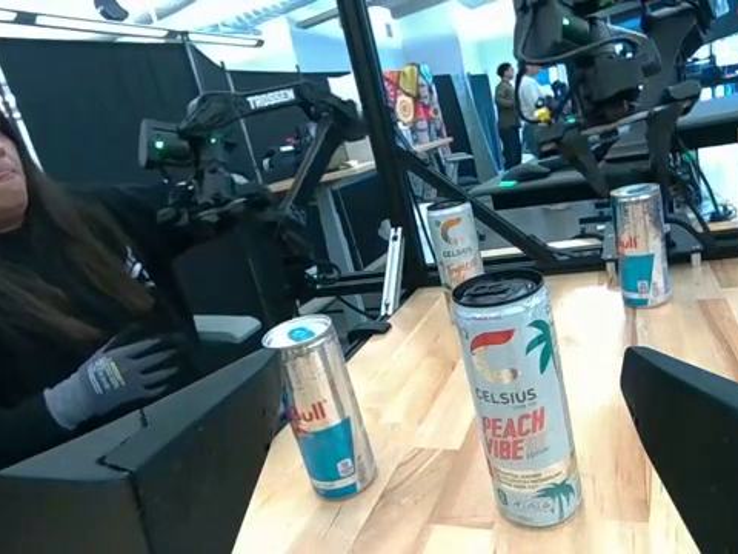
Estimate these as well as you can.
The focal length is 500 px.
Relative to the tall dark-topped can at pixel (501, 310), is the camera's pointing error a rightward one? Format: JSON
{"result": "no"}
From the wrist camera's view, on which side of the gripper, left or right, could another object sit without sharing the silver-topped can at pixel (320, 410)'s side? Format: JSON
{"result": "right"}
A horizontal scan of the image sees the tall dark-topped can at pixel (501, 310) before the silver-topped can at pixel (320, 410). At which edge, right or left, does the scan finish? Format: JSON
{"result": "left"}
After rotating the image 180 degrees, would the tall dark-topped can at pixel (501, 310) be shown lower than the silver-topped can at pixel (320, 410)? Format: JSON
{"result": "yes"}
